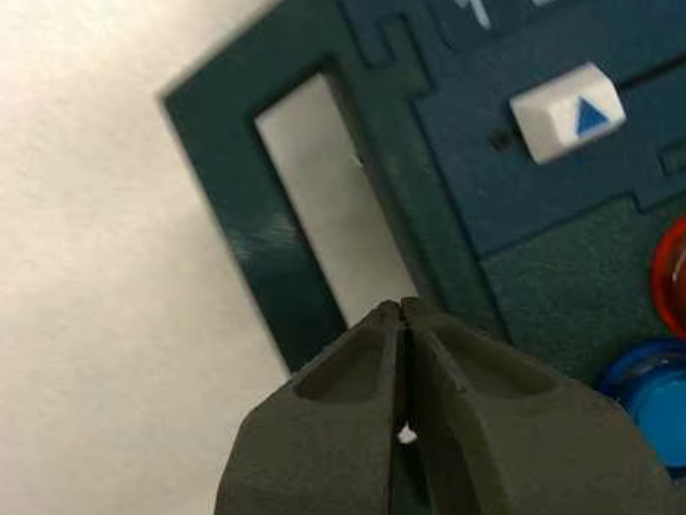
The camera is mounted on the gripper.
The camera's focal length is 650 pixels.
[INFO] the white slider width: 2.0 centimetres
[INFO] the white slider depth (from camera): 12.9 centimetres
